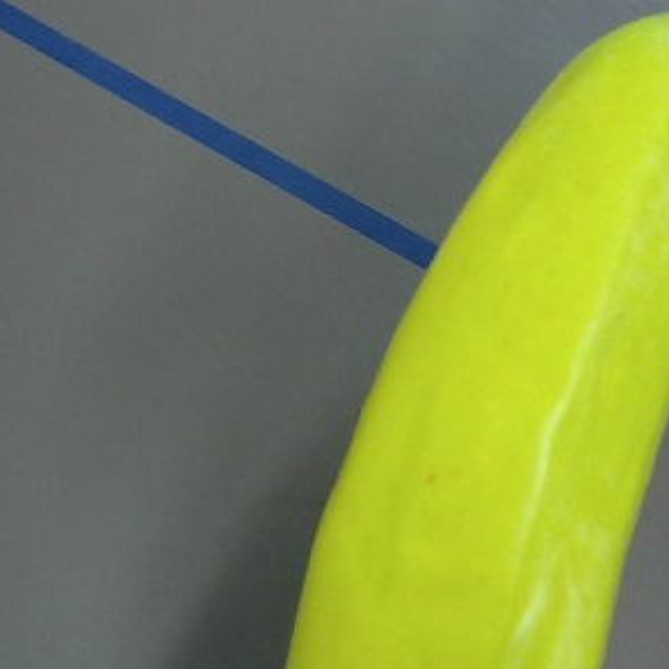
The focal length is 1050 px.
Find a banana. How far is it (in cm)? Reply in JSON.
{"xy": [478, 521], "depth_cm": 14.2}
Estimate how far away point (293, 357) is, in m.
0.38
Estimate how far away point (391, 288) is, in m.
0.38
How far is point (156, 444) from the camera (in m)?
0.38
